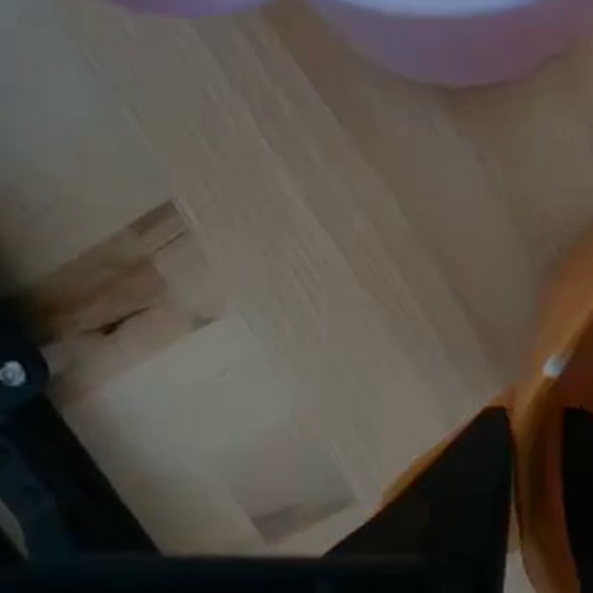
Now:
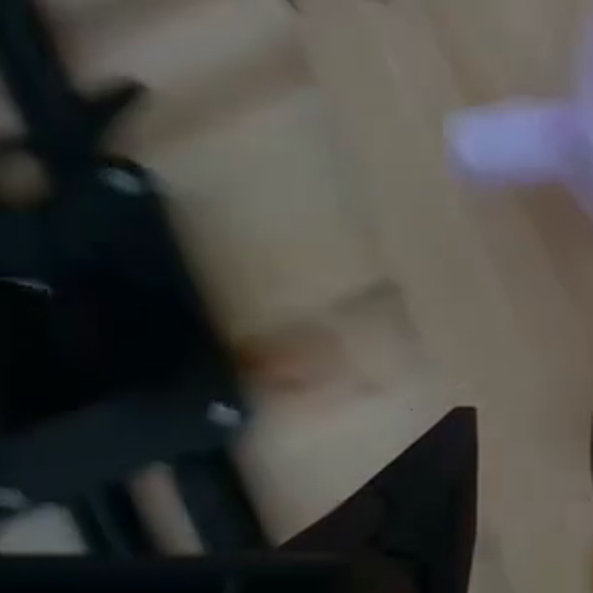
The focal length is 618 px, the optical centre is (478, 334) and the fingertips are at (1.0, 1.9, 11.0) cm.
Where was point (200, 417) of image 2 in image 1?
out of view
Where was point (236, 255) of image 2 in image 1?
[3, 179]
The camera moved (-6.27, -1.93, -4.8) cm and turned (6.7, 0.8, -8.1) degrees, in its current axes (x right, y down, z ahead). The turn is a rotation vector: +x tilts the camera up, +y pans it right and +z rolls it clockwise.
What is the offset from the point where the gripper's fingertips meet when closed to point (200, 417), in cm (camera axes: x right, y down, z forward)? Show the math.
Same point in image 1: out of view, so can't triangulate
Estimated depth ≈ 26.5 cm
Right of the camera = (x - centre x) × depth / focal length = (200 - 478) × 26.5 / 618 = -11.9 cm
Down from the camera = (y - centre y) × depth / focal length = (417 - 334) × 26.5 / 618 = 3.6 cm
From the fingertips = (right, down, depth) - fingertips = (-11.9, 3.6, 26.5) - (1.0, 1.9, 11.0) = (-12.9, 1.7, 15.5) cm
Between the fingers? no
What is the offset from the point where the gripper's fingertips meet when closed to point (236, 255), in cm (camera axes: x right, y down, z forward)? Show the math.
Same point in image 1: (3, 179)
Lens distortion: small
With the camera's turn undone = (3, 179) rotated by (-6.7, -0.8, 8.1) degrees = (24, 188)
Shift in x = 24 - 236 = -212 px
Pixels from centre = 24 - 478 = -454 px
Depth = (focal length × move right - pixels from centre × move ahead) / shift = (618 × (-6.27) - (-454) × (-4.8)) / (-212) = (-3874.86 - 2179.2) / (-212) = -6054.06 / (-212) = 28.6 cm
Right of the camera = (x - centre x) × depth / focal length = (236 - 478) × 28.6 / 618 = -11.2 cm
Down from the camera = (y - centre y) × depth / focal length = (255 - 334) × 28.6 / 618 = -3.7 cm
From the fingertips = (right, down, depth) - fingertips = (-11.2, -3.7, 28.6) - (1.0, 1.9, 11.0) = (-12.2, -5.6, 17.6) cm
Between the fingers? no
